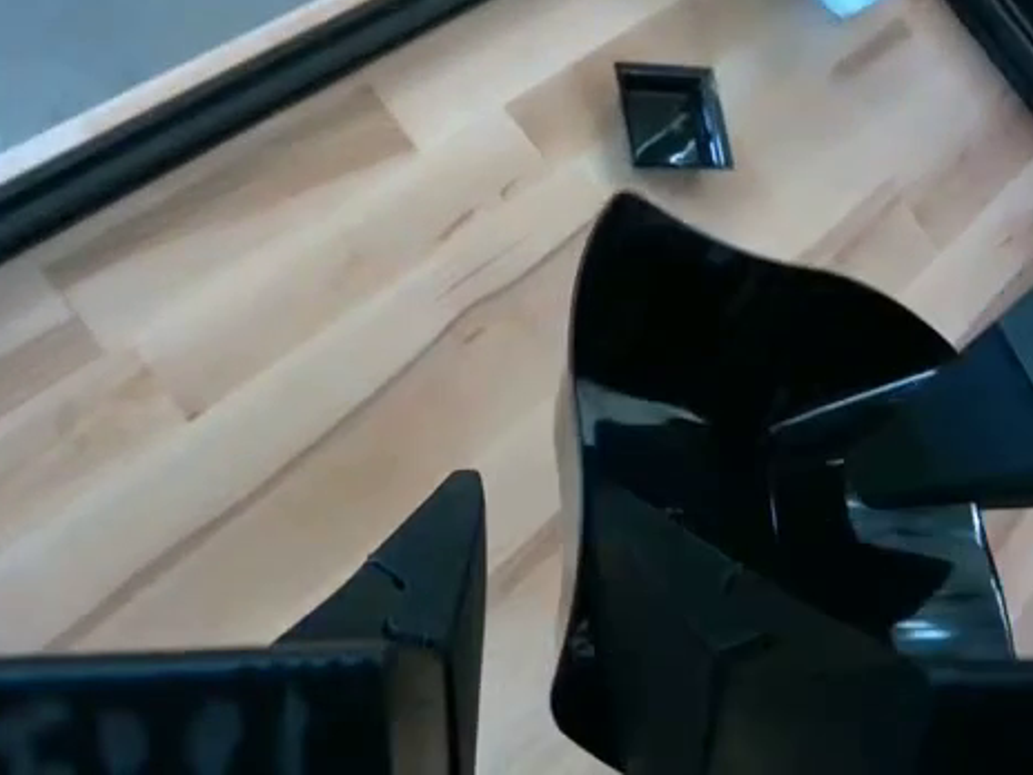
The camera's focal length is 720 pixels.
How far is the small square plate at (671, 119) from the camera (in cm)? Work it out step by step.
Actual size: about 5.8 cm
Edges: (673, 65), (673, 168)
Size in the image = 168 - 65 = 103 px
Distance = focal length * actual size / size in the image = 720 * 5.8 / 103 = 40.5 cm
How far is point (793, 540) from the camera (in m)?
0.15
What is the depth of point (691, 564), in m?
0.08
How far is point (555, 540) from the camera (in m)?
0.33
